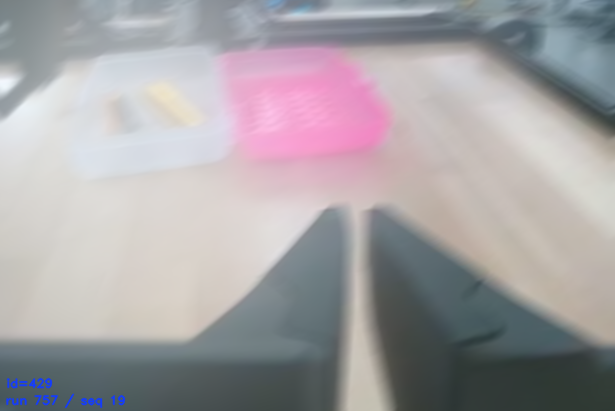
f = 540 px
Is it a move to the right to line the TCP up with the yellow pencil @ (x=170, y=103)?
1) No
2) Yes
1) No
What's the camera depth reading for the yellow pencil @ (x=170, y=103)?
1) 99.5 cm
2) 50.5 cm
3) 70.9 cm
2) 50.5 cm
